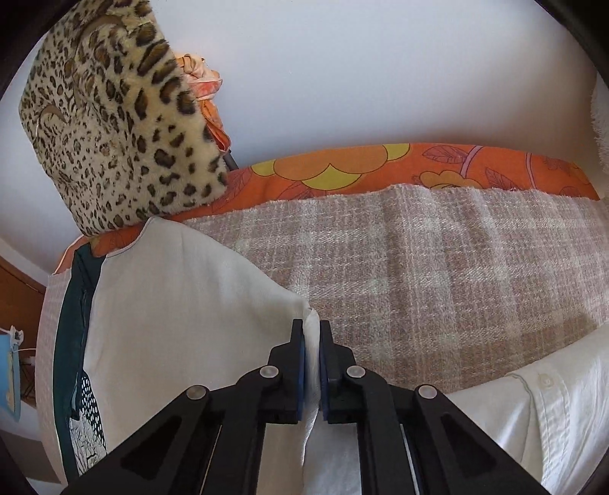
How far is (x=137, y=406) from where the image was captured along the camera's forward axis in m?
0.12

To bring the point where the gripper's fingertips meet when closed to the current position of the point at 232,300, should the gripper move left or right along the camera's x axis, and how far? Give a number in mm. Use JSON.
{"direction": "left", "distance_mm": 48}

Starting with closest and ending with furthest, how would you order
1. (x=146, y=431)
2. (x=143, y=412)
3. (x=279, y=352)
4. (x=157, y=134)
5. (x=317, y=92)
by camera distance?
(x=146, y=431), (x=279, y=352), (x=143, y=412), (x=157, y=134), (x=317, y=92)

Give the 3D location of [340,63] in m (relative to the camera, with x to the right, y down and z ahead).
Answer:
(0.033, -0.202, 0.171)

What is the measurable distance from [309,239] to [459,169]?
14.5 cm

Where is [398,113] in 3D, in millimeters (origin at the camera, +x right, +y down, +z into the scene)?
(104, -172, 215)

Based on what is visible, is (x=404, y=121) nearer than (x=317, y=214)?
No

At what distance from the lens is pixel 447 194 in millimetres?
144

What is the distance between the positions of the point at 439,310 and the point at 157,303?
20.1 centimetres

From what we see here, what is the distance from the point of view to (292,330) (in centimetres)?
10.7

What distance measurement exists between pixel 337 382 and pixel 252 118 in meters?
0.27

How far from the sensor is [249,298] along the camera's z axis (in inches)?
5.45

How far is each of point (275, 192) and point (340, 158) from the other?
0.215 feet

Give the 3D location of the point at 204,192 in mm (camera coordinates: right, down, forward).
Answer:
(-96, -66, 196)

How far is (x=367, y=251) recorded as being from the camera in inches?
5.53

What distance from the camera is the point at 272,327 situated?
0.13 meters

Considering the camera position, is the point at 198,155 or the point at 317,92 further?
the point at 317,92

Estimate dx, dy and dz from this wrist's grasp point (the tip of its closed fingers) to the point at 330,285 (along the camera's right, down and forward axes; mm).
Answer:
(12, -24, 7)

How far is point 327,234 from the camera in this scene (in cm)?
15.2

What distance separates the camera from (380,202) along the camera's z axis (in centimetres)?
15.2

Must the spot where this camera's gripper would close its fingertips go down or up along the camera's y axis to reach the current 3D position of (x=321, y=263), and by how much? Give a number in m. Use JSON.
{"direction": "up", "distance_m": 0.037}

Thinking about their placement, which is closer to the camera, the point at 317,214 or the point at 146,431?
the point at 146,431

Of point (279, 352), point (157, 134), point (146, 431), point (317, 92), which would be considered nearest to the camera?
point (146, 431)

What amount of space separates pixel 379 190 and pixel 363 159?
5.1 centimetres

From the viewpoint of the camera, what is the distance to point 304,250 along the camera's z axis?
151mm

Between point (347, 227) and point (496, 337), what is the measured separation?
4.61 inches

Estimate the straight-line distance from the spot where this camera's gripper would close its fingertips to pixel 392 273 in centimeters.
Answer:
5.7
